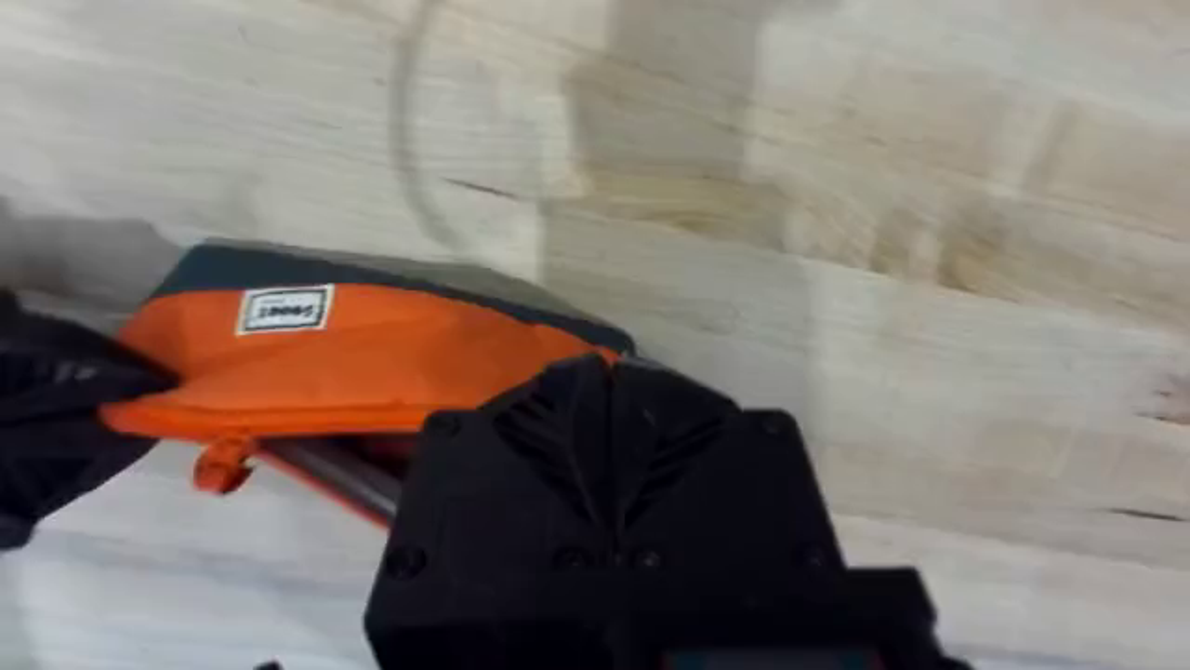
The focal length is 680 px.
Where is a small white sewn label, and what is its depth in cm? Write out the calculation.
Position in the image: (290, 308)
Edge pixels: (241, 312), (330, 306)
Size in the image = sqrt((330 - 241)^2 + (312 - 306)^2) = 89 px
Real size: about 3.6 cm
Depth = focal length * real size / size in the image = 680 * 3.6 / 89 = 27.5 cm
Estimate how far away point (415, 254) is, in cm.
30.8
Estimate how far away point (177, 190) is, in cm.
29.2
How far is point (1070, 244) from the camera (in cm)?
31.9
